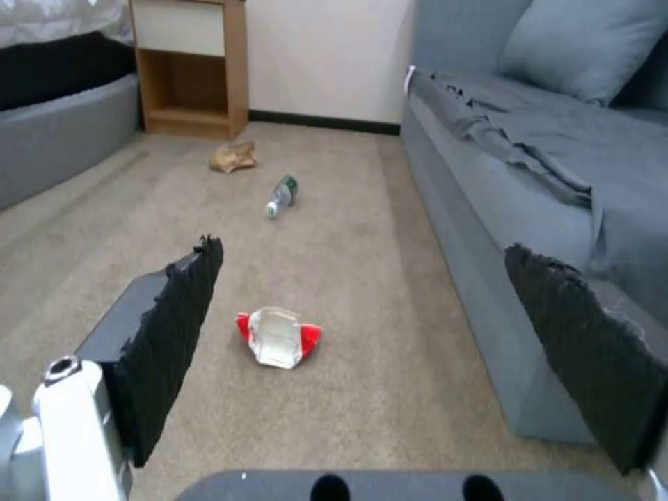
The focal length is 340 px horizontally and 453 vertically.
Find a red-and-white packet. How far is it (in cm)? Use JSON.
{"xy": [278, 338], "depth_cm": 61.3}
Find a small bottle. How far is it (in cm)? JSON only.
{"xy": [282, 196], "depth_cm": 105.5}
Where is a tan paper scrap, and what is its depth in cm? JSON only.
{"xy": [232, 156], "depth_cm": 128.3}
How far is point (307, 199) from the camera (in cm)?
115.7
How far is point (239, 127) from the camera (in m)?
1.624
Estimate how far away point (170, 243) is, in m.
0.883
